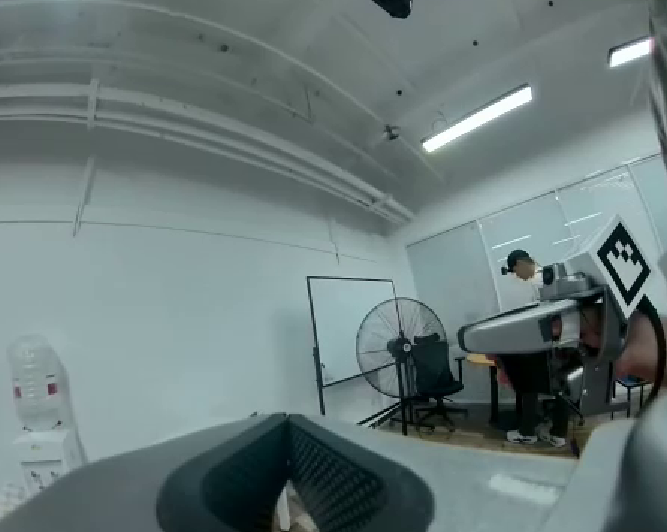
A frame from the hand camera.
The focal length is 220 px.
measured distance the surface at [153, 132] to the surface at [313, 139]:
2.01 meters
the surface at [186, 325] camera range:
1.26 meters
more remote of the surface at [480, 260] and the surface at [412, 206]:
the surface at [412, 206]
the surface at [153, 132] depth estimate:
1.16 meters
measured depth of the surface at [289, 356]:
1.78 meters
the surface at [322, 335] vs the surface at [313, 139] farther:
the surface at [313, 139]
